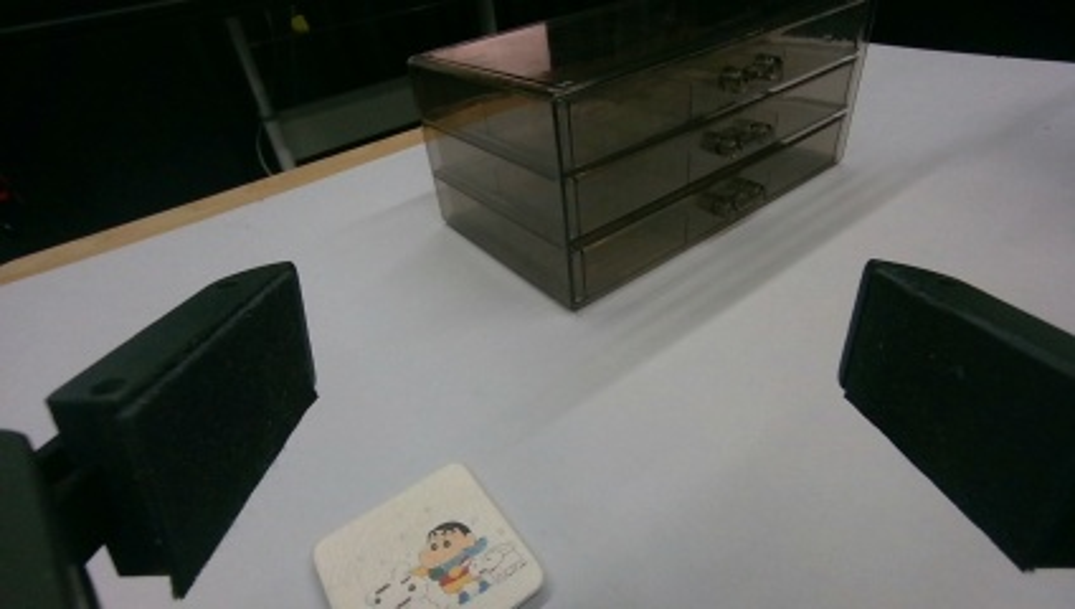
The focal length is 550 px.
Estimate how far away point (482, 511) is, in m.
0.187
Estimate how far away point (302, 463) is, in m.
0.217
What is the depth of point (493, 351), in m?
0.258
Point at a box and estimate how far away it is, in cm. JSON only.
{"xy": [630, 120], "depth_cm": 24.1}
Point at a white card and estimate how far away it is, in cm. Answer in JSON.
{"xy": [432, 554], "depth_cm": 17.6}
